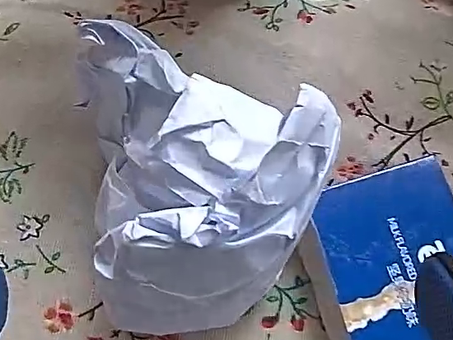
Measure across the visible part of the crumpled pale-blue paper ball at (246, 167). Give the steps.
Physical size ≈ 5.9 cm
Edges: (102, 179), (334, 160)
Apparent size = √((334 - 102)² + (179 - 160)²) = 233 px
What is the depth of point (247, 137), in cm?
11.9
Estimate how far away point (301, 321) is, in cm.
16.2
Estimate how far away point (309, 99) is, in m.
0.118
